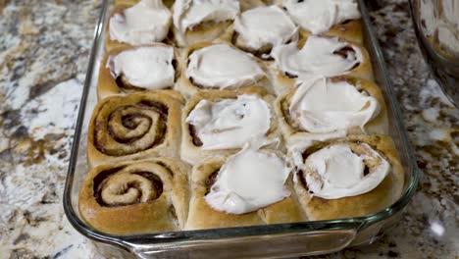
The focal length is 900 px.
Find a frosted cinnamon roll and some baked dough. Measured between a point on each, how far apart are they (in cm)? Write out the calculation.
Frosted cinnamon roll: pixel (241, 191), depth ≈ 61.9 cm
Baked dough: pixel (136, 196), depth ≈ 62.8 cm
Difference across the image ≈ 7.3 cm
Depth difference = 62.8 − 61.9 = 0.9 cm
Total distance = √(difference across the image² + depth difference²) = √(7.3² + 0.9²) = 7.4 cm
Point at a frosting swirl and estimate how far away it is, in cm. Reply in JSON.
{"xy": [331, 106], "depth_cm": 68.1}
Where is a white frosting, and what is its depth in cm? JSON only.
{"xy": [316, 58], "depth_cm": 72.8}
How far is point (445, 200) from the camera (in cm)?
67.5
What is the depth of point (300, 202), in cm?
62.5
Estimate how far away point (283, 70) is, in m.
0.722
